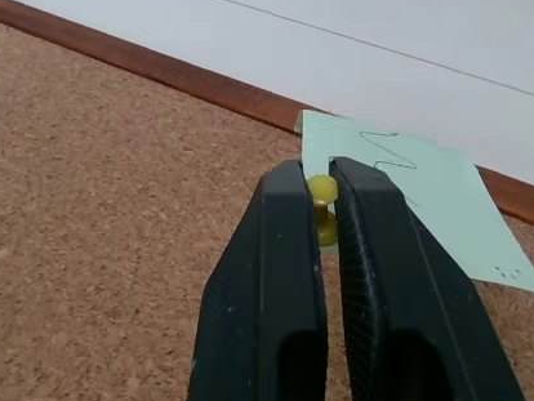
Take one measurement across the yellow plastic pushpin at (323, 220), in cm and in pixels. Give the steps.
True span ≈ 1.3 cm
Edges: (323, 176), (323, 245)
Span in pixels = 245 - 176 = 69 px
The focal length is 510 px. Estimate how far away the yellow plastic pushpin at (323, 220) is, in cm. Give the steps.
Depth = focal length × true span / span in pixels = 510 × 1.3 / 69 = 9.6 cm
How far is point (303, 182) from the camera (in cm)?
8.4
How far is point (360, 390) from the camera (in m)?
0.07
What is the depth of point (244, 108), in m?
0.21
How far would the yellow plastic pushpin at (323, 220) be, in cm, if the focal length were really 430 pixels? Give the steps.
Depth = focal length × true span / span in pixels = 430 × 1.3 / 69 = 8.1 cm
